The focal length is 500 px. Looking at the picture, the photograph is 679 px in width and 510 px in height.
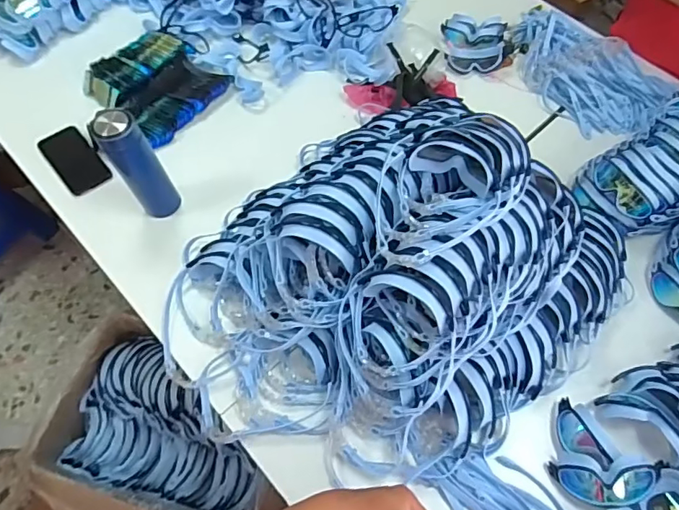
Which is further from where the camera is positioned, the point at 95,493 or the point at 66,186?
the point at 95,493

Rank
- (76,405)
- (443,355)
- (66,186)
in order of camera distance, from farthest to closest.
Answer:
(76,405) > (66,186) > (443,355)

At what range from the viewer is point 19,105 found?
111.2cm

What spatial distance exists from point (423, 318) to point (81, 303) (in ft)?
4.799

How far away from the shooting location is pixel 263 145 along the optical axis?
1.077 metres

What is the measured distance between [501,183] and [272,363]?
459 millimetres

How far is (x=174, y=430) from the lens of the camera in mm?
1363

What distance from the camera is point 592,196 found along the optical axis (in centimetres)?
90.2

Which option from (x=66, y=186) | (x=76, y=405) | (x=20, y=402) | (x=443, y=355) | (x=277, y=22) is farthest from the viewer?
(x=20, y=402)

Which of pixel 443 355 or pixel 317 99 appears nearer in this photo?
pixel 443 355

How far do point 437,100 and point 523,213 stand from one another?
42.0 cm

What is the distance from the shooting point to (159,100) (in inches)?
42.21

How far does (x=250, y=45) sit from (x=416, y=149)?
655 millimetres

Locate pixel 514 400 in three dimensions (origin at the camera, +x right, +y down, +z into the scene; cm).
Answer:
(27.6, 22.5, 77.4)

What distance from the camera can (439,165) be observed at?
2.493 ft

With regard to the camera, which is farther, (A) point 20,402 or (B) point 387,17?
(A) point 20,402

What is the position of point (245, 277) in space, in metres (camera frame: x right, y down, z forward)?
(-0.145, 0.031, 0.828)

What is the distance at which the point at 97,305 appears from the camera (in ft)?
5.923

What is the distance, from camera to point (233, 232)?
35.91 inches

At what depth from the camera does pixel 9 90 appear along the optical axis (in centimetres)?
113.8

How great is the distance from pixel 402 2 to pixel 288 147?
0.534 m

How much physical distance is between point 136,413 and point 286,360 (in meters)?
0.734

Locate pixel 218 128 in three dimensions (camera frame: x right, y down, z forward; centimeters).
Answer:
(-25.3, -27.4, 107.9)
